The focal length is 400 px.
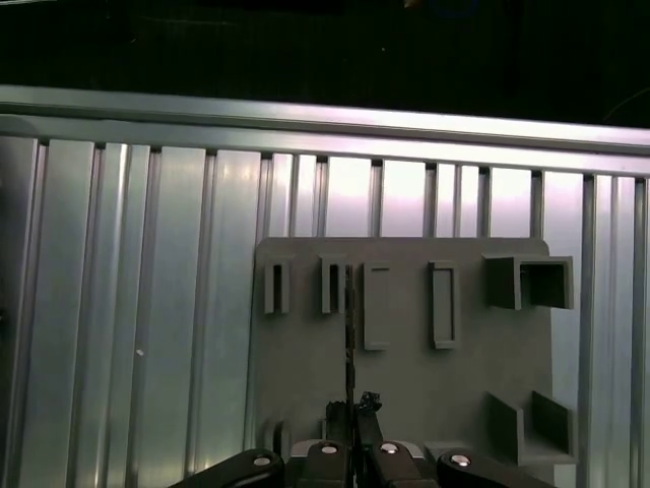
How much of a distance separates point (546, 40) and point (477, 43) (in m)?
0.20

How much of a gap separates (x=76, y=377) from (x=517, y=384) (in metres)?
0.31

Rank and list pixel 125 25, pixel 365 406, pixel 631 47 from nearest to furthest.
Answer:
pixel 365 406
pixel 125 25
pixel 631 47

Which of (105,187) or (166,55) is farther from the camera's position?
(166,55)

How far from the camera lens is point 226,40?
1.10m

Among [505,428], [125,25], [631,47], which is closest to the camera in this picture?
[505,428]

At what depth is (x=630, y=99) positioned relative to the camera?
114.6cm

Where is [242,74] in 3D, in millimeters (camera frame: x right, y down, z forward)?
(-222, -476, 1093)

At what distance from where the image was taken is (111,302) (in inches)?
10.93

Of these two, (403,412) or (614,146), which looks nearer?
(403,412)

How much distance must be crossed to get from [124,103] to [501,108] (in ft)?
3.60

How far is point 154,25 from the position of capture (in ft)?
3.57

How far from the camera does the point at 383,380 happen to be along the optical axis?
0.28 m

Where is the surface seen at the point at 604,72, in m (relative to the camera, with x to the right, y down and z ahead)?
(0.812, -0.510, 1.148)

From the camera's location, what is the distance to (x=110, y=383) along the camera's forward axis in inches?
10.86

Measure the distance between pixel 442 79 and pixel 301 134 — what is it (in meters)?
0.98

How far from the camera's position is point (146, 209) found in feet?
0.93

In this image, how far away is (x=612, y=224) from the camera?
11.70 inches

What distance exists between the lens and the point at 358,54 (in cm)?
111.4

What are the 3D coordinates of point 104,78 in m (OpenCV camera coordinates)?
(-0.595, -0.463, 1.080)

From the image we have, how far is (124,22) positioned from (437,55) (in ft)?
2.85

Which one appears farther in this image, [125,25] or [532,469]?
[125,25]

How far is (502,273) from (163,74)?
110.8 centimetres
